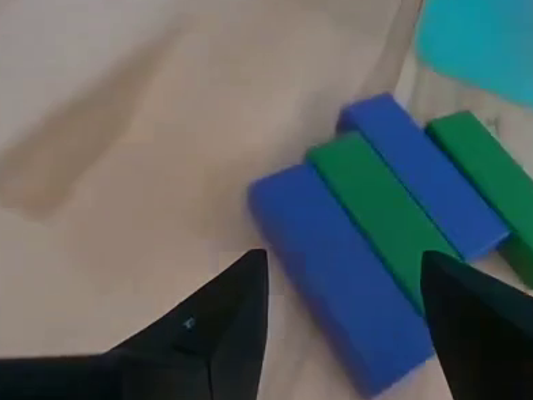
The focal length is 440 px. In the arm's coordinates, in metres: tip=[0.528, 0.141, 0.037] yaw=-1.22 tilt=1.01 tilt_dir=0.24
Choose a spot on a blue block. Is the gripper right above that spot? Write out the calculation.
Blue block: pixel (370, 321)
Going straight down, the gripper lands at: (334, 308)
Error right in the picture: about 0.011 m
Error up in the picture: about -0.003 m
Picture right, in the arm's axes = (cos(yaw), sin(yaw)) = (cos(-1.22), sin(-1.22)) = (0.344, -0.939)
Picture up, in the arm's axes = (-sin(yaw), cos(yaw)) = (0.939, 0.344)
Move = error right * picture right + error up * picture up = 0.011 * (0.344, -0.939) + (-0.003) * (0.939, 0.344) = (0.001, -0.011) m
Target = tip + move = (0.528, 0.141) + (0.001, -0.011) = (0.529, 0.130) m
Distance to move = sqrt(0.001^2 + (-0.011)^2) = 0.011 m
Lined up (within 0.02 m)? 0.011 < 0.02, so yes
